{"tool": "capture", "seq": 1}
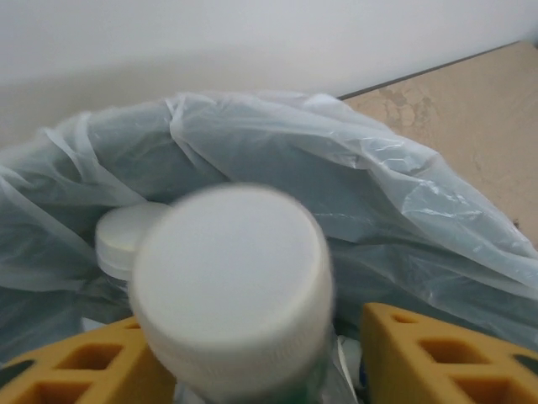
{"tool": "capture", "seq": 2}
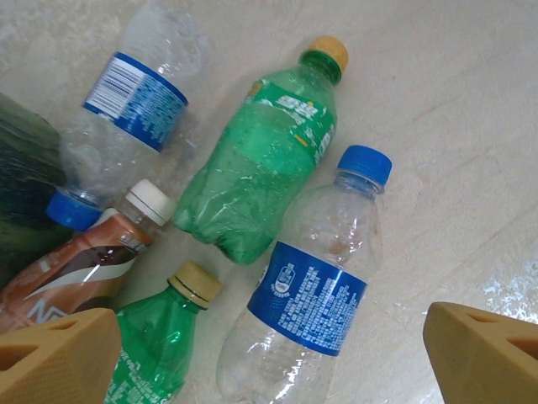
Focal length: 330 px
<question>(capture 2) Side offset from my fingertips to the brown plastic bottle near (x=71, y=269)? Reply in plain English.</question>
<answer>Close to 11.6 cm to the left.</answer>
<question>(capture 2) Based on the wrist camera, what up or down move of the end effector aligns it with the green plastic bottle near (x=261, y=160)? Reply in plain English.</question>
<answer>Should be 1.2 cm up.</answer>
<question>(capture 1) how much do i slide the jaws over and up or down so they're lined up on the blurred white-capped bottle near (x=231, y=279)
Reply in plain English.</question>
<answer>It needs 0.7 cm to the left and 3.4 cm up.</answer>
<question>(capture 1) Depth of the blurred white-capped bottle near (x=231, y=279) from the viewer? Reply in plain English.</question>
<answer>Close to 5.8 cm.</answer>
